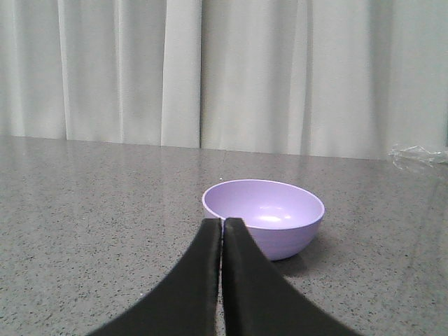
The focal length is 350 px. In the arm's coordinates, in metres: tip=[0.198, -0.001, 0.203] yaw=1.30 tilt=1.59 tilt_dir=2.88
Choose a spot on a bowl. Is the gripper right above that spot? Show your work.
Bowl: at (264, 217)
Where the gripper would land: below the picture
Offset right in the picture ~ 0.055 m
Offset up in the picture ~ 0.278 m
Picture right, in the arm's axes = (cos(yaw), sin(yaw)) = (cos(1.30), sin(1.30)) = (0.267, 0.964)
Picture up, in the arm's axes = (-sin(yaw), cos(yaw)) = (-0.964, 0.267)
Move = offset right * picture right + offset up * picture up = 0.055 * (0.267, 0.964) + 0.278 * (-0.964, 0.267) = (-0.253, 0.127) m
Target = tip + move = (0.198, -0.001) + (-0.253, 0.127) = (-0.055, 0.126) m
Length of the move = sqrt((-0.253)**2 + 0.127**2) = 0.283 m
Lined up (within 0.02 m)? 0.283 >= 0.02, so no
